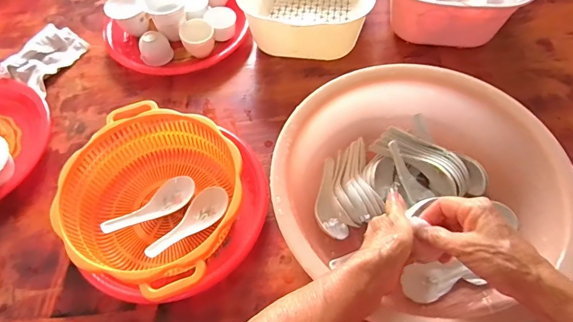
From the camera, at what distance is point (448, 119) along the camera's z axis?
52.7 cm

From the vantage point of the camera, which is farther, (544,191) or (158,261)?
(158,261)

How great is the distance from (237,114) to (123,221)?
0.757 ft

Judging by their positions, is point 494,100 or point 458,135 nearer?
point 494,100

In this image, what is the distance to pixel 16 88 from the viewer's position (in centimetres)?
63.2

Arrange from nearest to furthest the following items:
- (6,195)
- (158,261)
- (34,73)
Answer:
(158,261), (6,195), (34,73)

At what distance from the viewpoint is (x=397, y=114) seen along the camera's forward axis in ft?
1.793

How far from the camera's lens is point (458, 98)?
505 millimetres

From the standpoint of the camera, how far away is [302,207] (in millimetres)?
476

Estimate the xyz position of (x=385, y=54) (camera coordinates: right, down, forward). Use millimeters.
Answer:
(170, -182, 660)

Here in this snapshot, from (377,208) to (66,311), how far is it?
0.398m

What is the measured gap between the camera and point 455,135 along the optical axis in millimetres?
531

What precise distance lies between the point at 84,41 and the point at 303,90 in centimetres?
41.4

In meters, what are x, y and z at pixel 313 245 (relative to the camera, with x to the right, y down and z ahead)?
(0.032, 0.101, 0.463)

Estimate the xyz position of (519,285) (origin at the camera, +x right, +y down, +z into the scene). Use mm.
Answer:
(193, 104, 321)

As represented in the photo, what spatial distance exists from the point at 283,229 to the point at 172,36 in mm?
441

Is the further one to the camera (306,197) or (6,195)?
(6,195)

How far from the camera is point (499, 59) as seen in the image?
2.184 feet

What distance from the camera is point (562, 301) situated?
0.301m

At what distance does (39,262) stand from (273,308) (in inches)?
14.41

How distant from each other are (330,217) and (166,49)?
41.6 centimetres

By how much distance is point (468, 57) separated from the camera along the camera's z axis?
660mm

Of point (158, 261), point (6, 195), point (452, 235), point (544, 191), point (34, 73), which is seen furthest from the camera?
point (34, 73)
